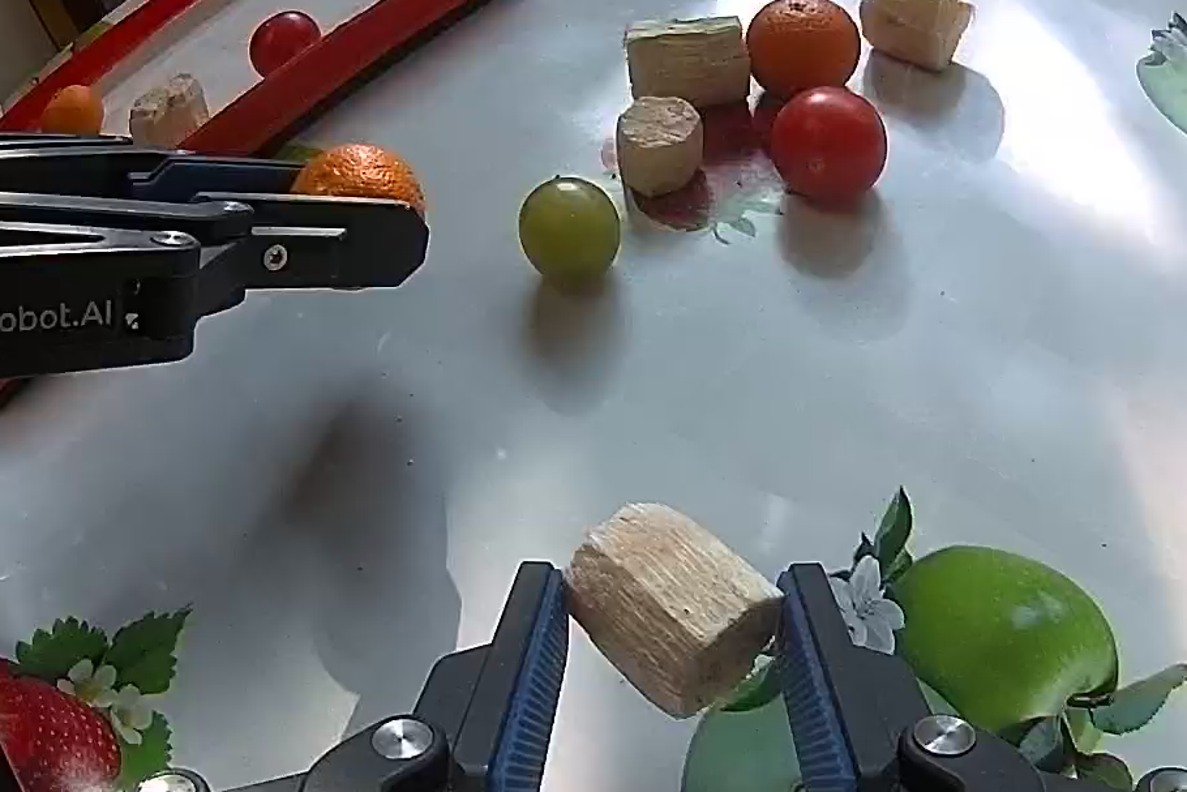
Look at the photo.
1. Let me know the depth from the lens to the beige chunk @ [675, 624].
about 10.9 centimeters
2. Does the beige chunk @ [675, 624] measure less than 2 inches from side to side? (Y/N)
Y
